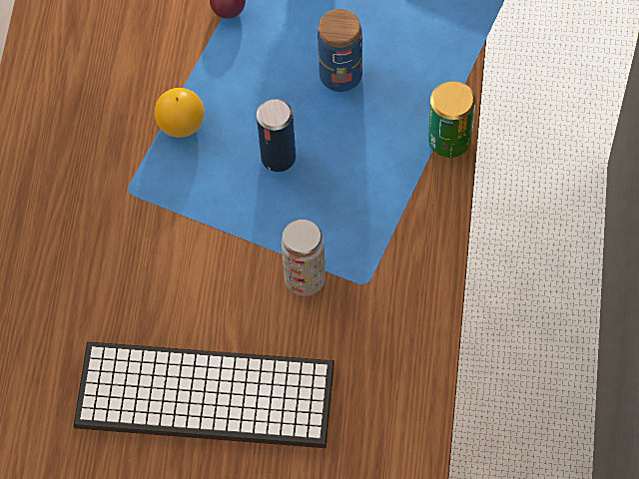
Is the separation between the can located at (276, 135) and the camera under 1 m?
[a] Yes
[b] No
b
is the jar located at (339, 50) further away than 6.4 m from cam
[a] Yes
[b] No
b
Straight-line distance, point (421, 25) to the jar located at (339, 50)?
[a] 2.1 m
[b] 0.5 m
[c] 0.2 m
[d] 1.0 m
c
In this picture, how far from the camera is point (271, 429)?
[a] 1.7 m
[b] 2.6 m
b
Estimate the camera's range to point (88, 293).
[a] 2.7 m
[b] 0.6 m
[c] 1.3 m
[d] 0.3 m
a
